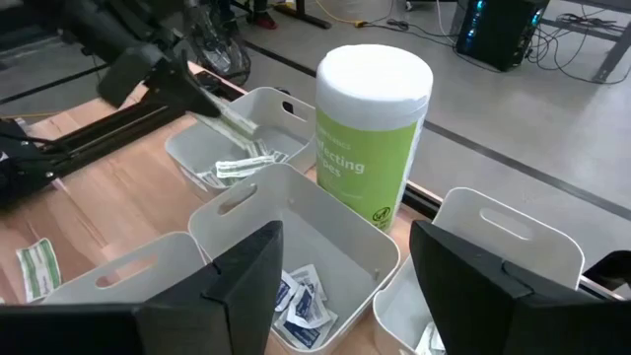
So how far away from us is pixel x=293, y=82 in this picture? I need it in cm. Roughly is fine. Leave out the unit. 228
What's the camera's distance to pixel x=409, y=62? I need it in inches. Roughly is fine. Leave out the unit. 12
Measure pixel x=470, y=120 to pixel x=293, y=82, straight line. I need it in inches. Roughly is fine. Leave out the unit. 48
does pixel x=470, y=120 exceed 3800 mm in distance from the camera No
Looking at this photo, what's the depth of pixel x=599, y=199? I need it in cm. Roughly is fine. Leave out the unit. 156
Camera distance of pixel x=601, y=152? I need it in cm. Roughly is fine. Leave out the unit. 180
